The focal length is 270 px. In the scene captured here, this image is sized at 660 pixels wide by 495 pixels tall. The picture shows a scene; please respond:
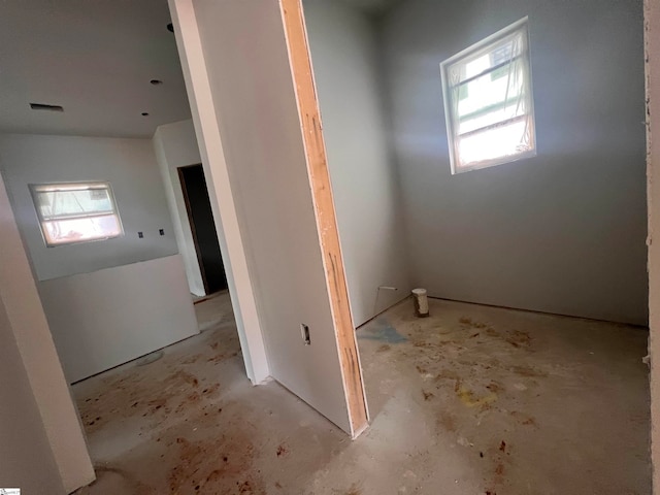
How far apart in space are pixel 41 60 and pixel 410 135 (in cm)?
334

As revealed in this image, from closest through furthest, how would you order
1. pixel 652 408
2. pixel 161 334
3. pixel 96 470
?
pixel 652 408
pixel 96 470
pixel 161 334

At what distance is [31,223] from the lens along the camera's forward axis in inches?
148

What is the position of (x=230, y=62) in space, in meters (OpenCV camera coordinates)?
(-0.53, -0.98, 1.44)

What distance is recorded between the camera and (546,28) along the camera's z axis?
1827mm

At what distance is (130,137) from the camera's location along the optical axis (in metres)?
4.49

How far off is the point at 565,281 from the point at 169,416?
3015 millimetres

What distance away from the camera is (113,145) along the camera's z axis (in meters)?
4.36

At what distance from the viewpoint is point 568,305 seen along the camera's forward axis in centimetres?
212

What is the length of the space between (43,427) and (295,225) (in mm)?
1477

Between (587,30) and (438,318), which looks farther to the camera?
(438,318)

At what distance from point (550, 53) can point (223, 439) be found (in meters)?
3.19

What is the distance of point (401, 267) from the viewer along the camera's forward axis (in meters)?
3.04

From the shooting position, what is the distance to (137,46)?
2.34m

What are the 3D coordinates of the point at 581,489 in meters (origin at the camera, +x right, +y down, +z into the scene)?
(0.93, 0.90, 1.00)

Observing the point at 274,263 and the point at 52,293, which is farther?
the point at 52,293

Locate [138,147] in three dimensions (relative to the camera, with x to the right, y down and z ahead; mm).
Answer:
(-3253, -1692, 4594)

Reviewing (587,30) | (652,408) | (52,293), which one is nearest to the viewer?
(652,408)

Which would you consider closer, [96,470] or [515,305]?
[96,470]

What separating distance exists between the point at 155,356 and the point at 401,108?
3.46 metres

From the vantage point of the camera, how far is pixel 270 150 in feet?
4.39

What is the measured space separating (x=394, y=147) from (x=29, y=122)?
14.7 feet

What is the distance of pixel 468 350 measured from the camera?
6.38 ft
